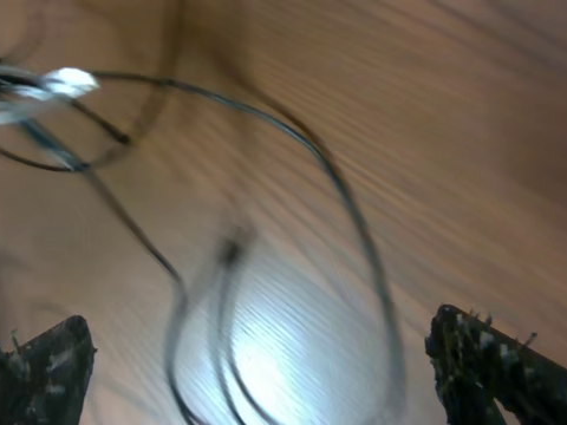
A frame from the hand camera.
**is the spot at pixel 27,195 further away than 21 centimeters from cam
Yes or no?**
yes

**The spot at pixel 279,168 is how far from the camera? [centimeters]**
31.0 centimeters

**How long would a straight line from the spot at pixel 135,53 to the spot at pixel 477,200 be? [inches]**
13.3 inches

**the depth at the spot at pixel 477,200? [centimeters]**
25.9 centimeters

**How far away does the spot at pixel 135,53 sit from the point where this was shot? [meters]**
0.377 meters

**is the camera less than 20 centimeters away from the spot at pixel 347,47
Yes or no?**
no

